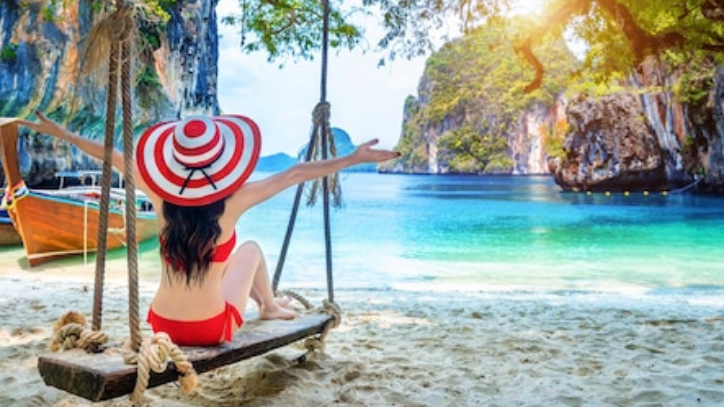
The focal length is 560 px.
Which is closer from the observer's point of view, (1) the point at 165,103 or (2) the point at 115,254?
(2) the point at 115,254

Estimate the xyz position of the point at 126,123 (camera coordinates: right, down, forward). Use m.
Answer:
(-0.87, -0.29, 2.02)

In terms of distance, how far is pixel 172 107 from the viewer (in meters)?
25.9

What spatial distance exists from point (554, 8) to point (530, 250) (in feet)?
21.7

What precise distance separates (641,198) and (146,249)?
2742 centimetres

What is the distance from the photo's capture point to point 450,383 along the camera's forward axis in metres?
2.83

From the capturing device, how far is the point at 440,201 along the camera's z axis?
3484 centimetres

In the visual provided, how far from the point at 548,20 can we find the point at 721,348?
18.9 feet

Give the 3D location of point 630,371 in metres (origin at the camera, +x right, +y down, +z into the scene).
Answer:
(1.40, 0.89, 3.08)

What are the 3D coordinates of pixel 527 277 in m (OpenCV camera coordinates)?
(2.80, 1.26, 9.86)

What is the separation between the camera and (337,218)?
24548 millimetres

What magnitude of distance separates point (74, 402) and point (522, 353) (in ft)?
8.14

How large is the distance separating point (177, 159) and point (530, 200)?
3281 cm

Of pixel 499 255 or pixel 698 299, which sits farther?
pixel 499 255

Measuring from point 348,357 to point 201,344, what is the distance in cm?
135

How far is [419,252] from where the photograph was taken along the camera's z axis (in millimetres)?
13539

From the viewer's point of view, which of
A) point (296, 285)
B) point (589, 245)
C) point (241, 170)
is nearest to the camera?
point (241, 170)

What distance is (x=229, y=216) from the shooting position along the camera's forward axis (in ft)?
6.93

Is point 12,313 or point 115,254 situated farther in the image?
point 115,254

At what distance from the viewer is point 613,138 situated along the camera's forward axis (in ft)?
114

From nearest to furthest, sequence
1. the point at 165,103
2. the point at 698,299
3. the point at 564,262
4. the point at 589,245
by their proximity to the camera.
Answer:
the point at 698,299 → the point at 564,262 → the point at 589,245 → the point at 165,103

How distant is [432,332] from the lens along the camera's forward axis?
414 cm

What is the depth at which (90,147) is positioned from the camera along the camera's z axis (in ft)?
7.17
